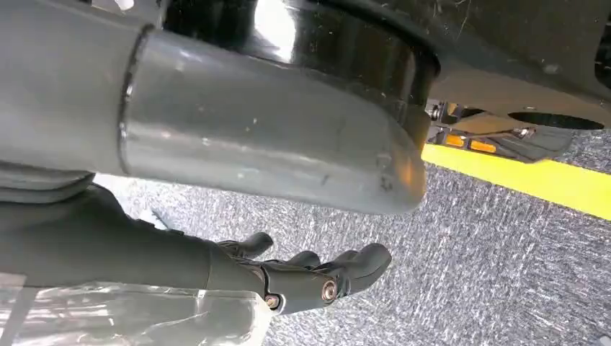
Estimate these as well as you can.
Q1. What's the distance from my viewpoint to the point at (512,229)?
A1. 29.4 cm

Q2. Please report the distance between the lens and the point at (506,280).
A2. 29.6 cm

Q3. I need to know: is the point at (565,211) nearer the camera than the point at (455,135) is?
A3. yes

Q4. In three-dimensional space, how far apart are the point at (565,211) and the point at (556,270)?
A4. 5.3 cm

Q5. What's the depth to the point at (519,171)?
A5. 29.3 cm

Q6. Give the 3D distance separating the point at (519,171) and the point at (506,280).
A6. 10.4 cm

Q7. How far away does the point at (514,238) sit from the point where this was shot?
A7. 29.2 cm

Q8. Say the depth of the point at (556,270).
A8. 27.2 cm

